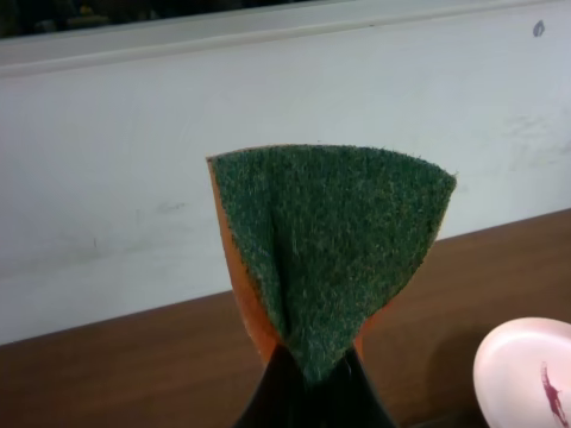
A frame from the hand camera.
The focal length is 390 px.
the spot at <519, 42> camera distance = 19.5 inches.
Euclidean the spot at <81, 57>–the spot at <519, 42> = 21.4 inches.
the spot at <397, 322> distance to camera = 21.1 inches.
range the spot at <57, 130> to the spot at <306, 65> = 11.7 inches.
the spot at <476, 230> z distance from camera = 26.5 inches.
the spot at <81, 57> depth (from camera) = 16.8 inches.
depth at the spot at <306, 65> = 18.5 inches.
